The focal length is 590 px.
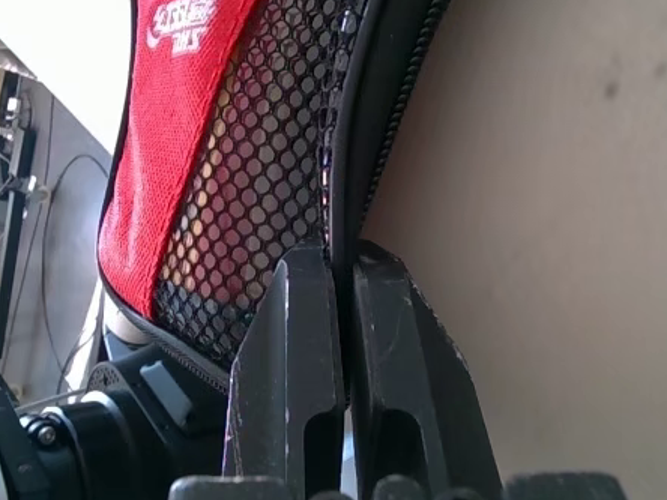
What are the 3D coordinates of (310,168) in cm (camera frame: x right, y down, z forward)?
(-0.5, -1.8, 13.1)

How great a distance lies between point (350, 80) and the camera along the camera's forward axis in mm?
107

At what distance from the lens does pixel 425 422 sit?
76 mm

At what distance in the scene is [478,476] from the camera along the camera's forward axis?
71 mm

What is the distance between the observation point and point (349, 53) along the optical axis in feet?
0.349

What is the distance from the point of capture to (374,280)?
0.100 m

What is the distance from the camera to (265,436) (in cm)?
7.4

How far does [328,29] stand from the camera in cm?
12.6

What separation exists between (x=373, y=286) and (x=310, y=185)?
0.131ft

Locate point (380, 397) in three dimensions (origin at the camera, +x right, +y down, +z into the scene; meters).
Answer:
(0.006, 0.019, 0.079)

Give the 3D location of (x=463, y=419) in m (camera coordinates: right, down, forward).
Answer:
(0.016, 0.021, 0.077)

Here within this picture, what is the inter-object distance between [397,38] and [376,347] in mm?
56

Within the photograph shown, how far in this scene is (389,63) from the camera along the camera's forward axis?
107 millimetres

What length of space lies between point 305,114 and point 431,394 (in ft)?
0.238

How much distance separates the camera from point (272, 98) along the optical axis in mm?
132
